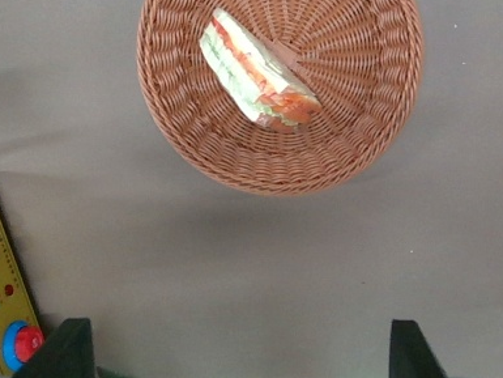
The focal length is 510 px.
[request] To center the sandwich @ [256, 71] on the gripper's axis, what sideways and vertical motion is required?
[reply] 1.1 centimeters to the left, then 8.7 centimeters up
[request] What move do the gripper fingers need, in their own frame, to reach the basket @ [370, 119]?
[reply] 11.0 centimeters to the right, then 3.6 centimeters up, then 40.5 centimeters forward
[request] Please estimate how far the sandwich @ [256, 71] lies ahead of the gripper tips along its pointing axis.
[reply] 32.6 centimeters
